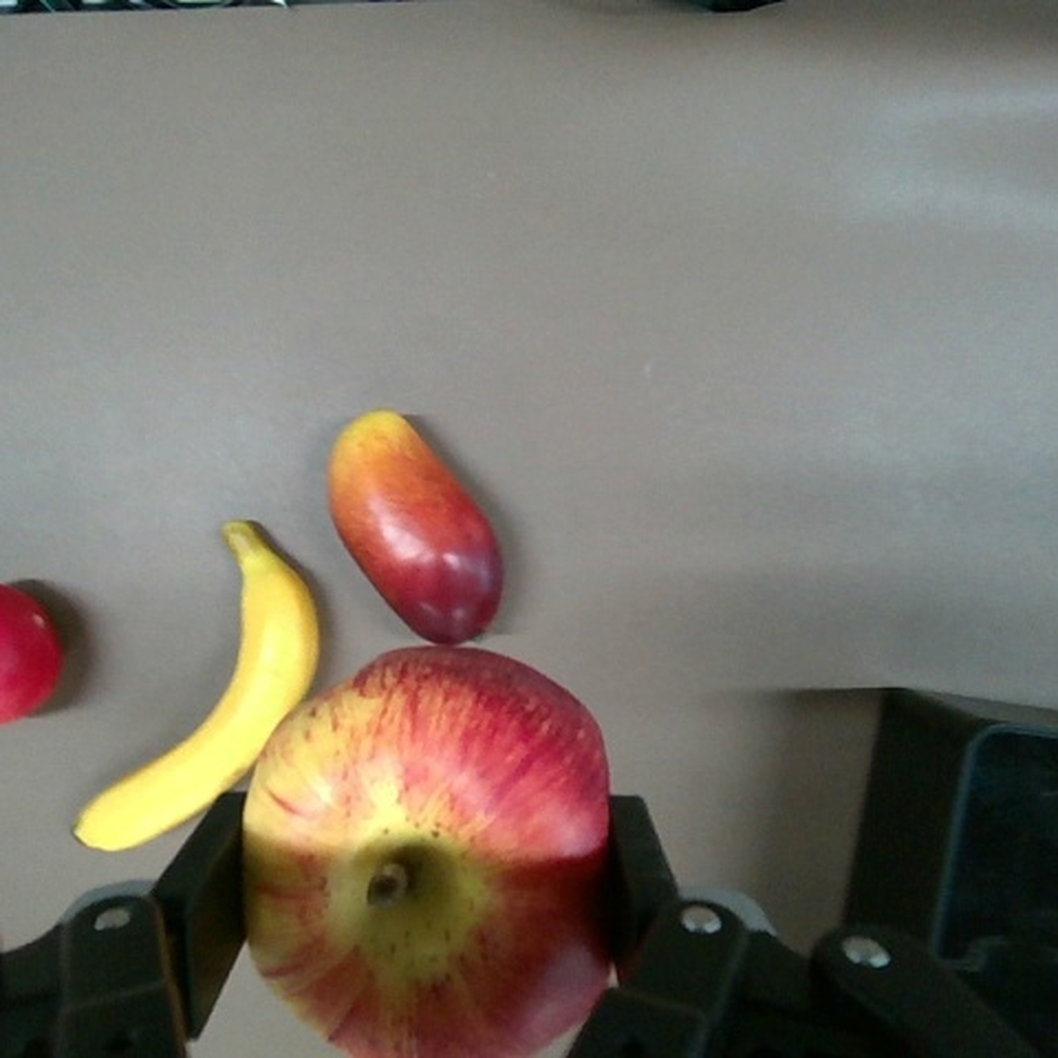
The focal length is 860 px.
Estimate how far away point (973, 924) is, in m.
0.454
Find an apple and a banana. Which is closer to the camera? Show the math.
Apple: pixel (424, 821), depth ≈ 13.3 cm
Banana: pixel (155, 799), depth ≈ 43.6 cm
Comparison: 13.3 < 43.6
Closer to the camera: apple
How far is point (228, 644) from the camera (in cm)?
46.5
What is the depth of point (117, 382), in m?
0.457
